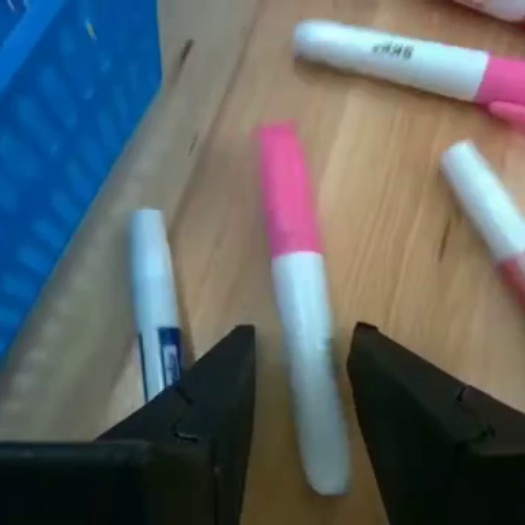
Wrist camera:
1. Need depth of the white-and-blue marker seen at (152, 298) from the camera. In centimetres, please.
10.5
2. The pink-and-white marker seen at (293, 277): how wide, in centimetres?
1.1
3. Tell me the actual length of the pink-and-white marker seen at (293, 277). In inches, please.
3.3
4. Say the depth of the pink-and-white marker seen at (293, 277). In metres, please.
0.101
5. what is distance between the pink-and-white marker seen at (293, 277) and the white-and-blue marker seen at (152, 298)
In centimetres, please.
3.2
